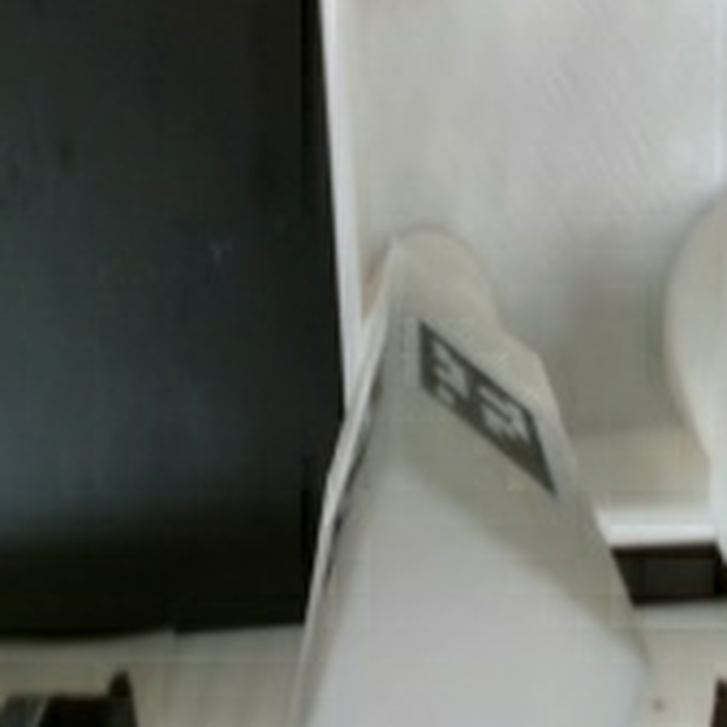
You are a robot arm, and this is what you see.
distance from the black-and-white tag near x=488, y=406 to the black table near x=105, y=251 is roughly 9.9 centimeters
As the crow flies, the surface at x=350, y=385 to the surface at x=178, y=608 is 7.0 centimeters.
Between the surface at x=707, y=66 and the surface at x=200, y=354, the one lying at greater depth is the surface at x=200, y=354.
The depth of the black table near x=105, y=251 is 15.9 centimeters.
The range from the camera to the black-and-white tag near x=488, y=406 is 10.1 centimeters.
